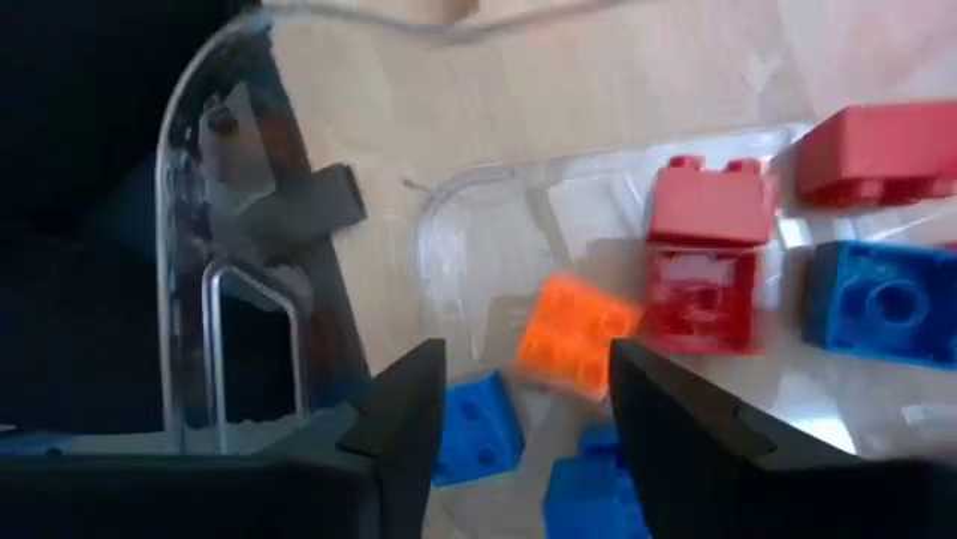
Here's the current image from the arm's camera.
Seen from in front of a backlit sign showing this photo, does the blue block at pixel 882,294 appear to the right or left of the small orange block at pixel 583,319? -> right
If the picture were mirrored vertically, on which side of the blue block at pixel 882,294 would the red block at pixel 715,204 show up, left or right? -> left
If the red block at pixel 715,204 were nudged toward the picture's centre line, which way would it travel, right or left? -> left
